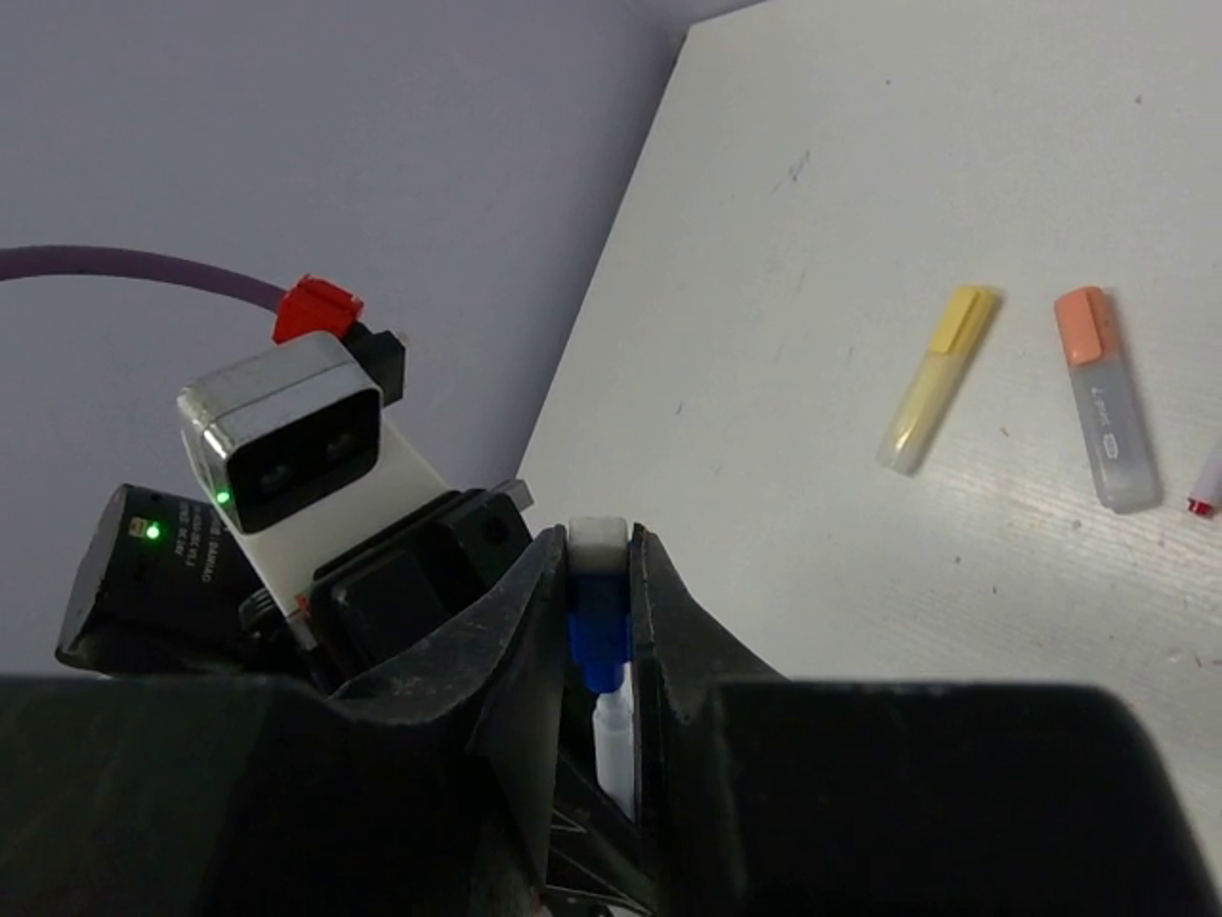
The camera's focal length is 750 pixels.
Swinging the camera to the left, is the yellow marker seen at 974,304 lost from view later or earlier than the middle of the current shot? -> earlier
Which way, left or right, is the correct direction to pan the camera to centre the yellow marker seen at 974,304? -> right
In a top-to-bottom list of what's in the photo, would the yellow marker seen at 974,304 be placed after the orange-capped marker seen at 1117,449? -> no
